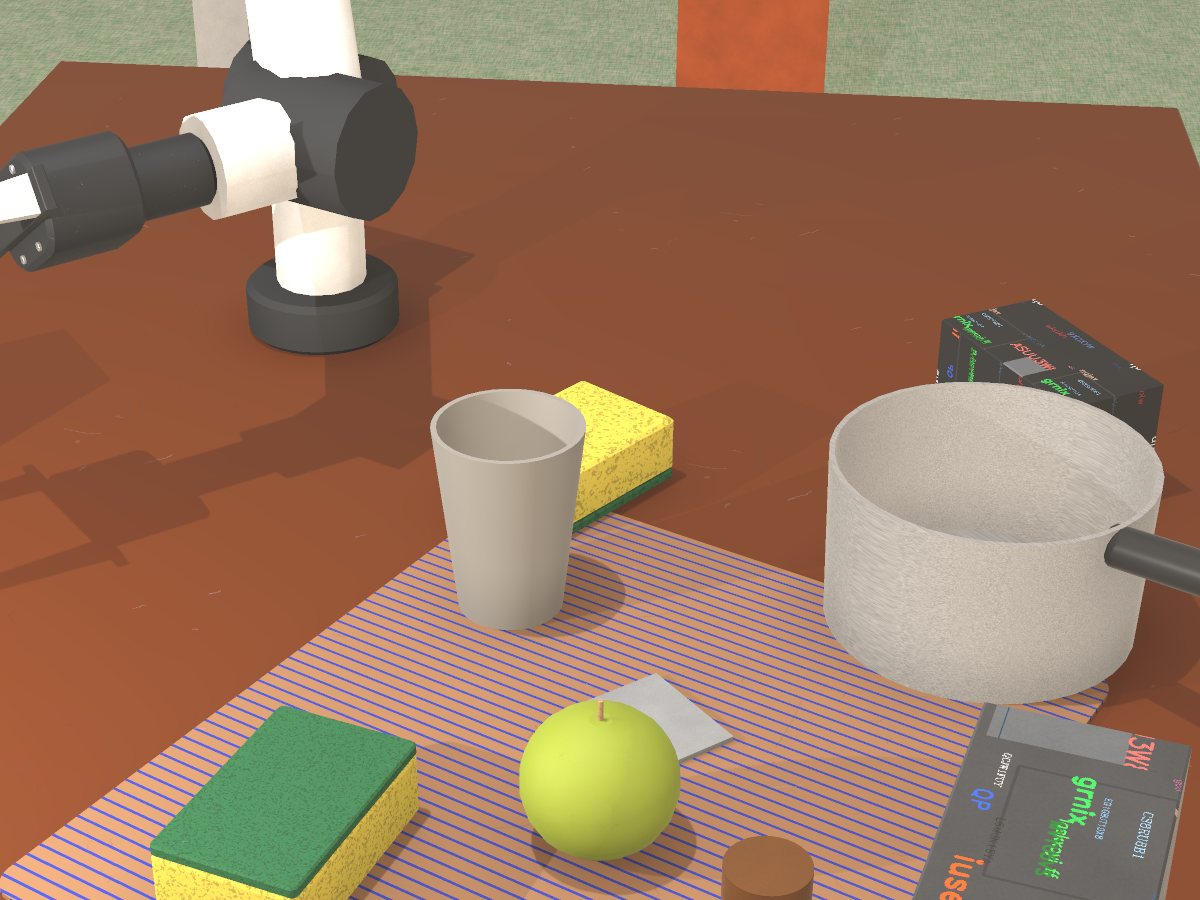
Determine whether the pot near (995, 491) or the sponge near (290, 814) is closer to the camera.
The sponge.
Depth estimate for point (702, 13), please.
3.579 metres.
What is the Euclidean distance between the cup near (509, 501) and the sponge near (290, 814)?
0.217 metres.
